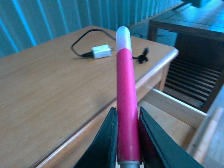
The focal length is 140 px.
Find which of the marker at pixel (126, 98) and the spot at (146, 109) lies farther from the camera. The spot at (146, 109) is the more distant one.
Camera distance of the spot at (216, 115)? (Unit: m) Roughly 0.324 meters.
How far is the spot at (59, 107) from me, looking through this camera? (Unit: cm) Looks like 25.8 centimeters.
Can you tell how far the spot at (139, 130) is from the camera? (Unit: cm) Close to 8.7 centimeters.
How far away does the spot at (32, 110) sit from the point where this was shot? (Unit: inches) 10.0 inches from the camera.
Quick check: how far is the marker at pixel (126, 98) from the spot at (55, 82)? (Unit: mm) About 259 millimeters.
